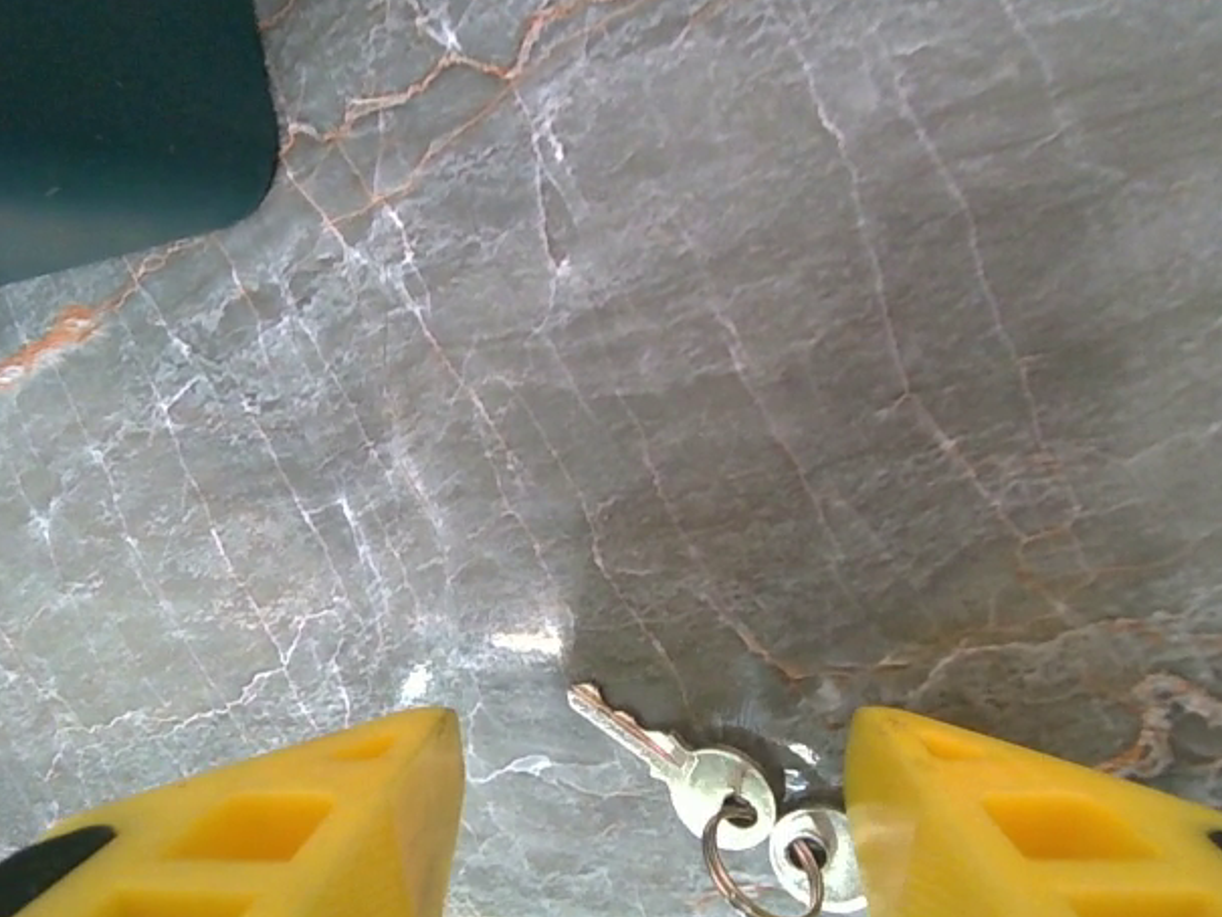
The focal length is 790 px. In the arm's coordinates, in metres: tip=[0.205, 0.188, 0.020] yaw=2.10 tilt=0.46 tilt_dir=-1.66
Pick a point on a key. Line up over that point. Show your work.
Key: pixel (709, 776)
Going straight down, the gripper lands at: (677, 714)
Error right in the image ≈ 0.004 m
Error up in the image ≈ -0.008 m
Image right, in the arm's axes = (cos(yaw), sin(yaw)) = (cos(2.10), sin(2.10)) = (-0.505, 0.863)
Image up, in the arm's axes = (-sin(yaw), cos(yaw)) = (-0.863, -0.505)
Move = error right × image right + error up × image up = 0.004 × (-0.505, 0.863) + (-0.008) × (-0.863, -0.505) = (0.005, 0.007) m
Goal = tip + move = (0.205, 0.188) + (0.005, 0.007) = (0.210, 0.195) m
Distance to move = √(0.005² + 0.007²) = 0.009 m
Lined up before the move (within 0.02 m)? 0.009 < 0.02, so yes
